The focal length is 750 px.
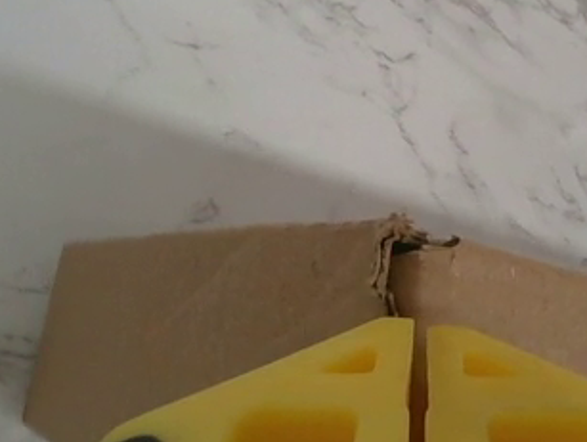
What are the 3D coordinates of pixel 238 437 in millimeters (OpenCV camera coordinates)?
(-5, 20, 74)

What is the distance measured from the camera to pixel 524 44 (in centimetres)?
44.3

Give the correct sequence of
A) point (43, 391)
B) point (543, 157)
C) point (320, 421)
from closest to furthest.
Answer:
point (320, 421) → point (43, 391) → point (543, 157)

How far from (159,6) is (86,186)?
0.085 m

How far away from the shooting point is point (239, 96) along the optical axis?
0.307m

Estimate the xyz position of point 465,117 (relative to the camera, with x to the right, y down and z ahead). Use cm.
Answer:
(9.0, -5.4, 38.4)

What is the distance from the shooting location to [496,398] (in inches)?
2.85

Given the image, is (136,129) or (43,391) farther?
(136,129)

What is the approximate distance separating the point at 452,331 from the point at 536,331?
32 millimetres

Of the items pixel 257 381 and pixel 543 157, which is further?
pixel 543 157

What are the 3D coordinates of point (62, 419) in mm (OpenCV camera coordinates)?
(-57, 49, 207)

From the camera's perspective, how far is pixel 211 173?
286 mm

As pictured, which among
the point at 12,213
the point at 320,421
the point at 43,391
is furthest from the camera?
the point at 12,213

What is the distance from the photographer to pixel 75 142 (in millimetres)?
262

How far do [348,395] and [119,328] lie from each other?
123mm

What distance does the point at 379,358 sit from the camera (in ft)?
0.274

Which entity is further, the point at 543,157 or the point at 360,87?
the point at 543,157

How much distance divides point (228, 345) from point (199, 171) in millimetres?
149

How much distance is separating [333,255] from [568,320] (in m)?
0.040

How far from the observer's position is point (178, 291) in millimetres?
165

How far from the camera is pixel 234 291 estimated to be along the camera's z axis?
14.4cm

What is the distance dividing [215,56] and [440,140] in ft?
0.401

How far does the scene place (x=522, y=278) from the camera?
0.366 feet
